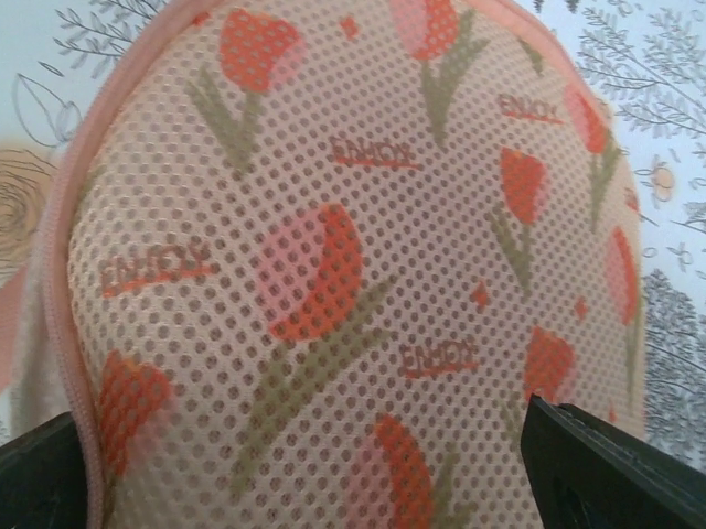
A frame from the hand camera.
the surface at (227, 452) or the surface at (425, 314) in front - The surface at (227, 452)
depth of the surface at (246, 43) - 105 mm
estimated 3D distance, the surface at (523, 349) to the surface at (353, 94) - 76 mm
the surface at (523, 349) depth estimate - 122 mm
